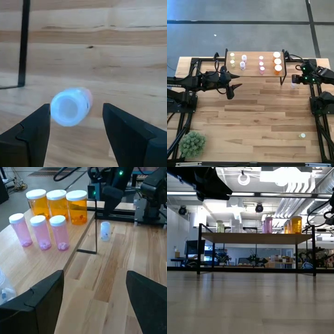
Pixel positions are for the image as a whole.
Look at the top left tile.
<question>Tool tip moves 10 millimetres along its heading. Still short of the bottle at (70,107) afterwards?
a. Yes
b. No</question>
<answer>a</answer>
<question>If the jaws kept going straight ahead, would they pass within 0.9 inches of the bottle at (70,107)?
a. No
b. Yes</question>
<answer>b</answer>
